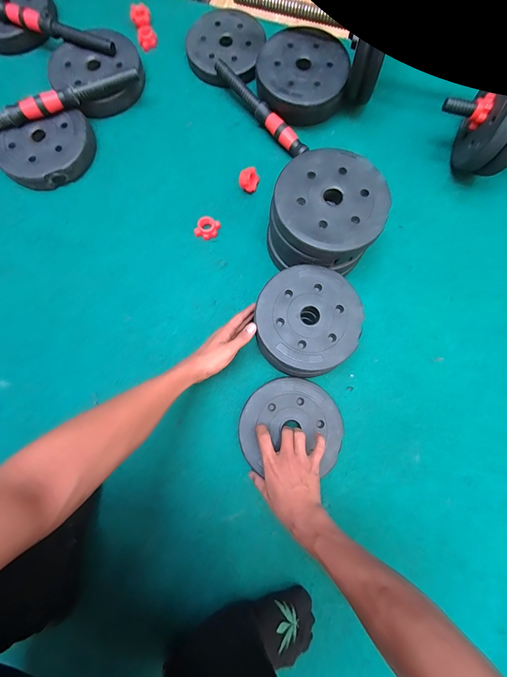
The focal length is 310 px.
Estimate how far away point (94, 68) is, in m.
0.627
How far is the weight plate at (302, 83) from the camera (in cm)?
63.6
